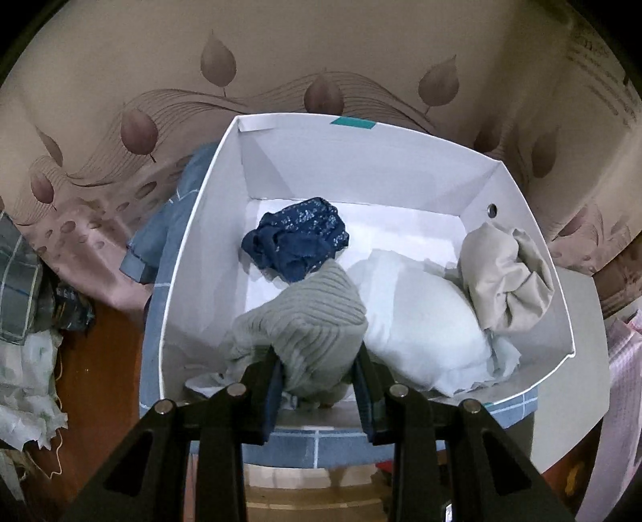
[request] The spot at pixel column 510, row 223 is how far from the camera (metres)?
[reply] 0.21 metres
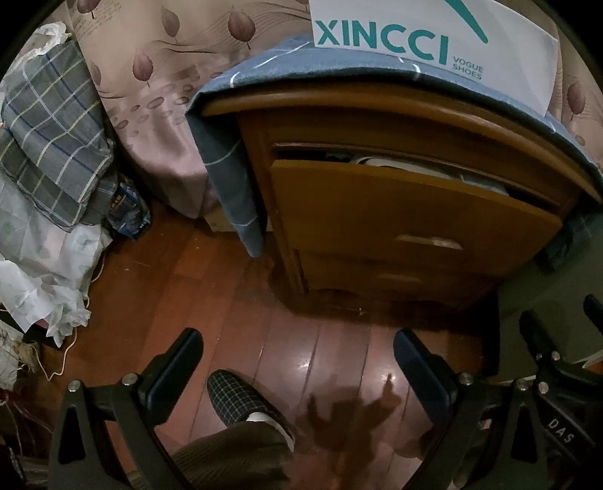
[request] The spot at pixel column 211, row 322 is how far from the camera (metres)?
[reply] 0.55 metres
